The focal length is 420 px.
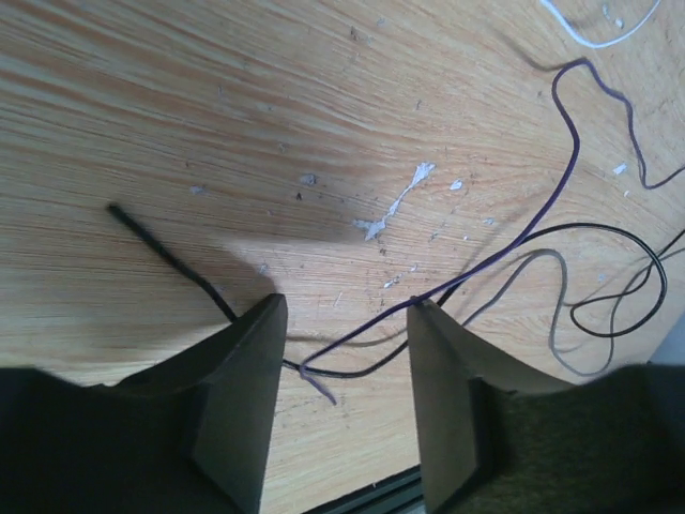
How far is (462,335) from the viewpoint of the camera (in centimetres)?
10.2

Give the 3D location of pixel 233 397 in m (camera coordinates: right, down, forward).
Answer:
(-0.022, 0.028, 0.084)

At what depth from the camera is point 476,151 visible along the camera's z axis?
0.18 metres

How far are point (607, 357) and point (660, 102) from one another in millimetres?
347

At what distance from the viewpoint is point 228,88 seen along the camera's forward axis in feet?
0.35

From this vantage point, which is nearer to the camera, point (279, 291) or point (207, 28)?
point (207, 28)

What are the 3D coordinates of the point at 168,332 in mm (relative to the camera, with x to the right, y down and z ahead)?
(-56, 24, 133)

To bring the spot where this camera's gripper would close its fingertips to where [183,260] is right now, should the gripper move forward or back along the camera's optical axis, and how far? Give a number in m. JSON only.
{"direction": "back", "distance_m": 0.026}

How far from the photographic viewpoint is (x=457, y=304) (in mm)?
231

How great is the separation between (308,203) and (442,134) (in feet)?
0.20

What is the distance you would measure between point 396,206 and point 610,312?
0.36m

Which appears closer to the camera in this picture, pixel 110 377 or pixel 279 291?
pixel 110 377

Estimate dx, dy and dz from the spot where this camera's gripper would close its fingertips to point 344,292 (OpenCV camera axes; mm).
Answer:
(7, -4, 23)

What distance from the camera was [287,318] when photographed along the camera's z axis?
15.2 centimetres

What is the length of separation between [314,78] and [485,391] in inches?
3.78

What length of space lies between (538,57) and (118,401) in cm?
19.1

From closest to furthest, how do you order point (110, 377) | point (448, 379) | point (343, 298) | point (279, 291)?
point (448, 379) < point (110, 377) < point (279, 291) < point (343, 298)

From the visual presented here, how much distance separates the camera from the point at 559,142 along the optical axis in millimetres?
211

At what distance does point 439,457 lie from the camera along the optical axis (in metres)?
0.09

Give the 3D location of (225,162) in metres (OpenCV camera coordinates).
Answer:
(-0.033, -0.027, 0.117)

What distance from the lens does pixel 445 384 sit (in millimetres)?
85

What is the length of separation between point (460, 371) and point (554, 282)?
0.825 ft

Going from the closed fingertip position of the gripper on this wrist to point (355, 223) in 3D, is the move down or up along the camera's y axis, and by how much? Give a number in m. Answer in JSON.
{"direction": "up", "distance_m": 0.031}

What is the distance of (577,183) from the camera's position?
24.2cm

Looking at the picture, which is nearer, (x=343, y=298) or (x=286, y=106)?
(x=286, y=106)

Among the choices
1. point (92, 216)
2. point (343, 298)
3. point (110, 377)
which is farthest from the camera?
point (343, 298)

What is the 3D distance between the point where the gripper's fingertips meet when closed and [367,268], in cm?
3.2
